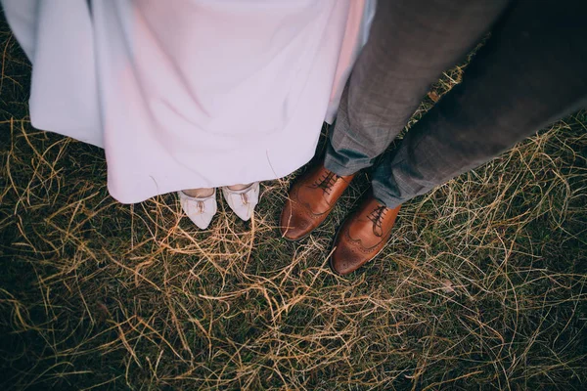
the pointed toe white shoe at (243, 199) → the brown leather brogue shoe at (362, 236) length:
28.5 centimeters
the surface at (466, 256) → the surface at (69, 43) length:
94.3 centimeters
the surface at (547, 186) → the surface at (466, 212) length:
24.7 centimeters
more distant: the brown leather brogue shoe at (362, 236) or the surface at (69, 43):
the brown leather brogue shoe at (362, 236)
camera-to-pointed toe white shoe at (243, 199) distance:
85.5 centimeters
